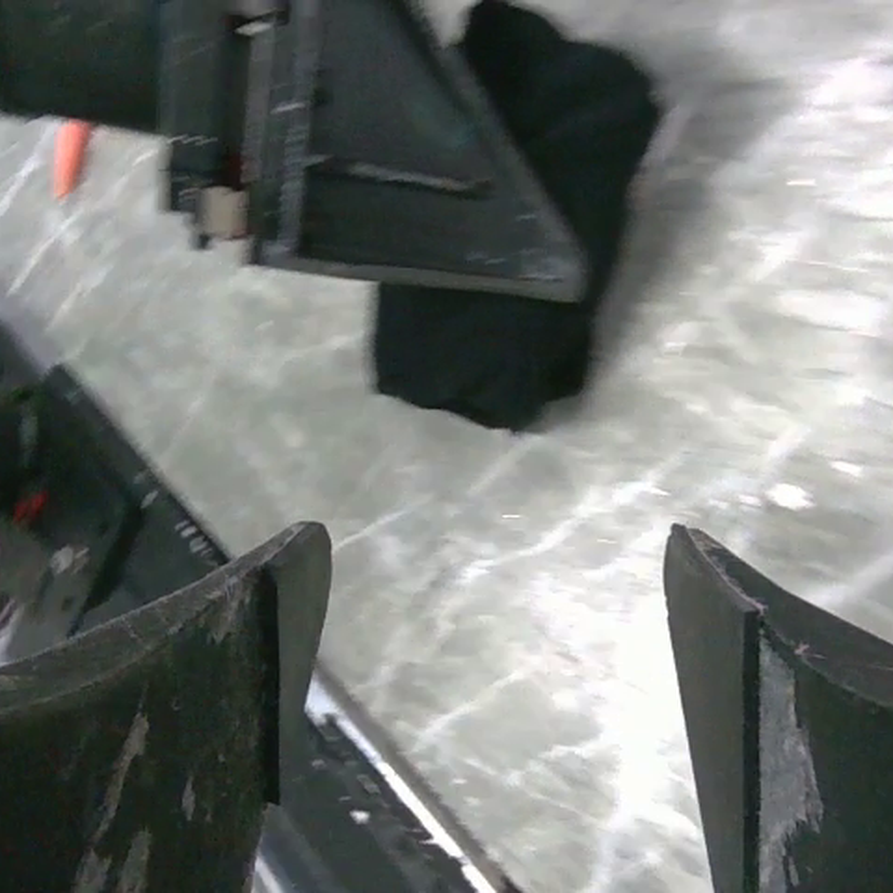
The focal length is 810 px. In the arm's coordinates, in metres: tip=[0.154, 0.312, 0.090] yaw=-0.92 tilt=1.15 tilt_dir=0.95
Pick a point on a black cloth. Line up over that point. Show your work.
Black cloth: pixel (479, 354)
Going straight down, the gripper lands at: (678, 559)
Gap right in the picture: about -0.044 m
Gap up in the picture: about 0.056 m
Picture right, in the arm's axes = (cos(yaw), sin(yaw)) = (cos(-0.92), sin(-0.92)) = (0.606, -0.796)
Picture up, in the arm's axes = (-sin(yaw), cos(yaw)) = (0.796, 0.606)
Move = gap right * picture right + gap up * picture up = -0.044 * (0.606, -0.796) + 0.056 * (0.796, 0.606) = (0.018, 0.069) m
Goal = tip + move = (0.154, 0.312) + (0.018, 0.069) = (0.172, 0.381) m
Length of the move = sqrt(0.018^2 + 0.069^2) = 0.071 m
Lined up before the move (within 0.02 m)? 0.071 >= 0.02, so no
